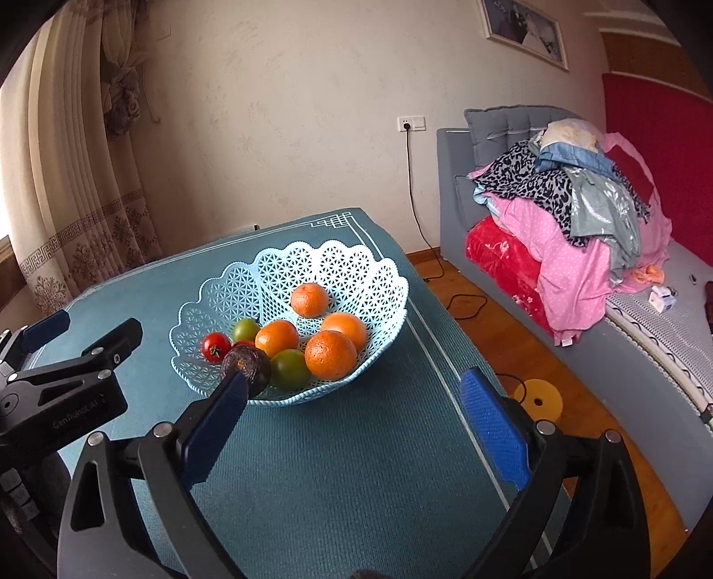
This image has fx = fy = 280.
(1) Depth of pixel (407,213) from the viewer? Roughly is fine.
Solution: 164 centimeters
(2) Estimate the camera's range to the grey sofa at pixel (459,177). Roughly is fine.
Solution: 140 centimeters
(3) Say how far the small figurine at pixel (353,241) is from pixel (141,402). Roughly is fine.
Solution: I can't find the small figurine in this picture.
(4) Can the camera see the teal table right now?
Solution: yes
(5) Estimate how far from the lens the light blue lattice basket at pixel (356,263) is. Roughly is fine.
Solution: 30 centimeters
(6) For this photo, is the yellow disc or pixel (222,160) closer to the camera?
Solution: the yellow disc
